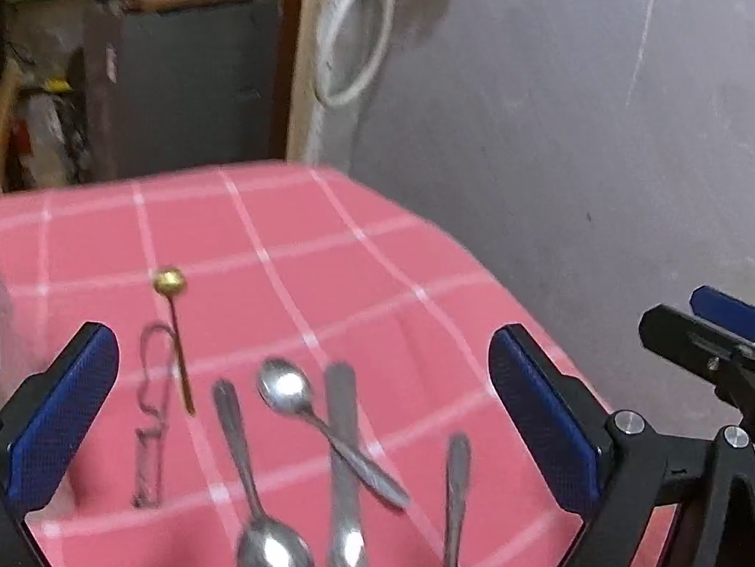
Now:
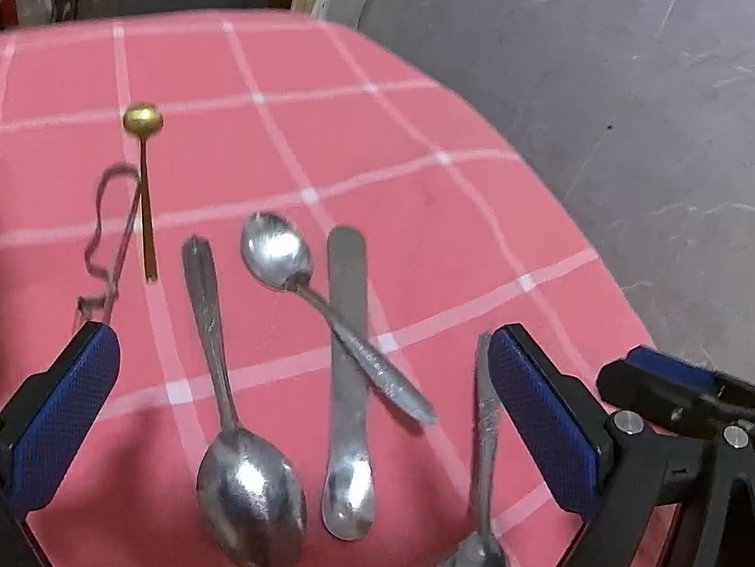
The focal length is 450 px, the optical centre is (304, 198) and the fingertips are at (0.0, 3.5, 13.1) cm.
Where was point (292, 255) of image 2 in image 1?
[297, 391]
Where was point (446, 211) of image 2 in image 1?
[422, 339]
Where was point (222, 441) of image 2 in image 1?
[252, 525]
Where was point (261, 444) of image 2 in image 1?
[281, 525]
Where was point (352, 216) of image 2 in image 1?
[344, 353]
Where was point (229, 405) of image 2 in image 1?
[256, 499]
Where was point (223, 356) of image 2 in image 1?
[249, 465]
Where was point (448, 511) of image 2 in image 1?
out of view
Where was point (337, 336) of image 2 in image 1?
[334, 447]
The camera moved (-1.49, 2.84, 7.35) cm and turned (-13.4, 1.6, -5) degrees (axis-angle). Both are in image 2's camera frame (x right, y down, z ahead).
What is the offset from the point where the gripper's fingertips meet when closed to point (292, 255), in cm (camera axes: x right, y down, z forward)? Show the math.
Same point in image 1: (297, 391)
Lens distortion: too large to triangulate
Depth by eye: about 22.8 cm
Right of the camera = (x - centre x) * depth / focal length = (292 - 304) * 22.8 / 450 = -0.6 cm
Down from the camera = (y - centre y) * depth / focal length = (255 - 198) * 22.8 / 450 = 2.9 cm
Offset = (right, down, depth) - fingertips = (-0.6, 2.9, 22.8) - (0.0, 3.5, 13.1) = (-0.6, -0.6, 9.7) cm
Between the fingers? no
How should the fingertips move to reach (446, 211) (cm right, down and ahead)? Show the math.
Same point in image 1: (422, 339)
Lens distortion: small
With the camera's turn undone = (422, 339) rotated by (13.4, -1.6, 5) degrees = (396, 238)
Shift in x = 396 - 446 = -50 px
Pixels from centre = 396 - 304 = 92 px
Depth = (focal length * move right - pixels from centre * move ahead) / shift = (450 * (-1.49) - 92 * 7.35) / (-50) = (-670.5 - 676.2) / (-50) = -1346.7 / (-50) = 26.9 cm
Right of the camera: about 8.8 cm
Down from the camera: about 0.8 cm
Offset = (right, down, depth) - fingertips = (8.8, 0.8, 26.9) - (0.0, 3.5, 13.1) = (8.8, -2.7, 13.8) cm
Between the fingers? no
